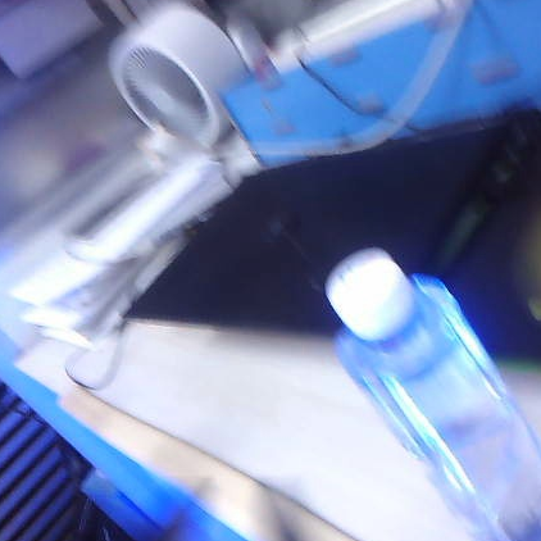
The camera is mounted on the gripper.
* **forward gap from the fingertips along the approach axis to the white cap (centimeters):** 12.9
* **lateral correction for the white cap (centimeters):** right: 4.0
